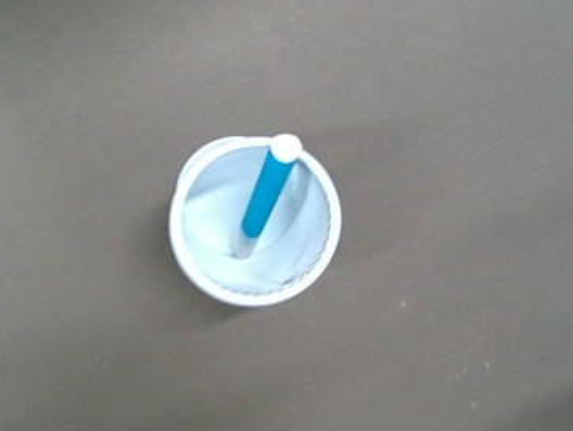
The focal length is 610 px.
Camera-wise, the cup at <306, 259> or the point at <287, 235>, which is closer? Between the cup at <306, 259> and the point at <287, 235>, the one more in the foreground is the cup at <306, 259>.
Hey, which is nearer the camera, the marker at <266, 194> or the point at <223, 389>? Of the marker at <266, 194> and the point at <223, 389>, the one in front from the camera's view is the marker at <266, 194>.
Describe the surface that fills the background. It is a plain, smooth-looking grey-brown surface with a few small pale specks.
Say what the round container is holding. A blue and white pen-like object
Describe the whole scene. A round white cup-like container is seen from above on a plain grey-brown surface. A blue stick-shaped object with a white end, like a marker or pen, leans inside it. The rest of the surface is empty apart from a few tiny pale specks.
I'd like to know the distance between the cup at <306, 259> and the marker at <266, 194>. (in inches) distance from the cup at <306, 259> to the marker at <266, 194> is roughly 2 inches
